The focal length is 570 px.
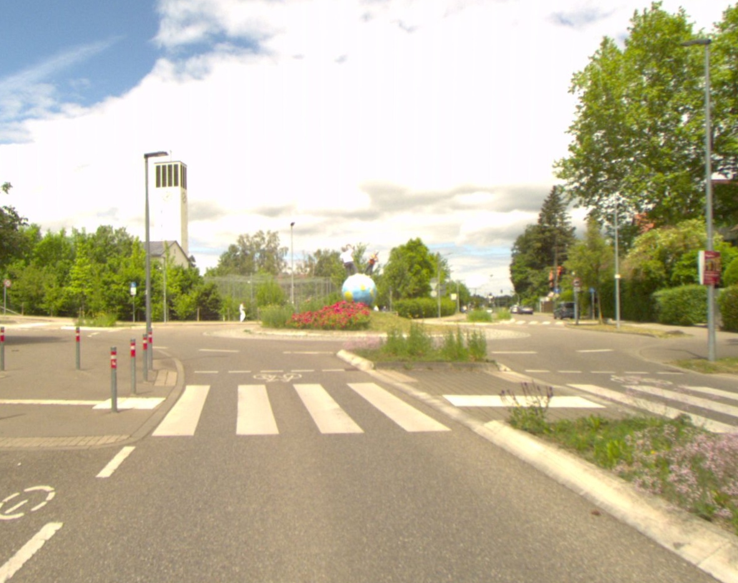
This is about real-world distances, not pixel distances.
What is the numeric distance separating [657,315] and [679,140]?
1211cm

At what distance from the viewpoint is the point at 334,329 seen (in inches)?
1046

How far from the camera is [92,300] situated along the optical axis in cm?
4995

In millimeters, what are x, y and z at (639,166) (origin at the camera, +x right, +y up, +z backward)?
(18971, 8909, -44427)

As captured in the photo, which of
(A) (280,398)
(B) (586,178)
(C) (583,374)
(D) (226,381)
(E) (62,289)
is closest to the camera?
(A) (280,398)

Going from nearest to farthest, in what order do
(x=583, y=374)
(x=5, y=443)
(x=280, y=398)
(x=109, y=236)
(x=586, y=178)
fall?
(x=5, y=443), (x=280, y=398), (x=583, y=374), (x=586, y=178), (x=109, y=236)

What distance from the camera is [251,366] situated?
46.3ft

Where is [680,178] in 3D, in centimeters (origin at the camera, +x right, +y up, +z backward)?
(2102, 770, -4307)

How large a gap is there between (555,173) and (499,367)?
40685mm

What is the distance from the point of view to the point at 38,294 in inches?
1749

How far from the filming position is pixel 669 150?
4222 cm

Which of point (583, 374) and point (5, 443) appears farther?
point (583, 374)

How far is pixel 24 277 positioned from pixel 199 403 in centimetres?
4336

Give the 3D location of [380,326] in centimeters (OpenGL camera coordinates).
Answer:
(35, -171, -2755)

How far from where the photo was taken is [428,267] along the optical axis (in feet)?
234

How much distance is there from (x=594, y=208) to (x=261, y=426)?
5344 cm

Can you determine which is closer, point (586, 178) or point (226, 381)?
point (226, 381)

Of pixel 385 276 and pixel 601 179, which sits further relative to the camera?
pixel 385 276

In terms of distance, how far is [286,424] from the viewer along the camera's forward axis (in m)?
7.59

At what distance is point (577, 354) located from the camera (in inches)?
740

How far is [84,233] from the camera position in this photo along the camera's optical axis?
177ft

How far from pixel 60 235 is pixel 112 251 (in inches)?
206

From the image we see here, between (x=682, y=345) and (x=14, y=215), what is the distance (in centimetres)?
2422
